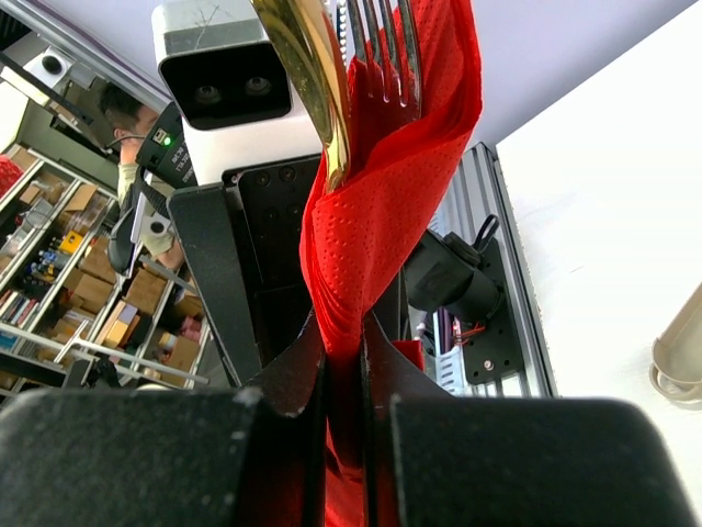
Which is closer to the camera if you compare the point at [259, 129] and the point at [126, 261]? the point at [259, 129]
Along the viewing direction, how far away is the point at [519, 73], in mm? 636 mm
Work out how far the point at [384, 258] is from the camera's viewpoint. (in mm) 105 mm
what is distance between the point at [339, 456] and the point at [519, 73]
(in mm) 675 mm
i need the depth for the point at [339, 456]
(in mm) 103 mm
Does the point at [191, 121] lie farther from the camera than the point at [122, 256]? no
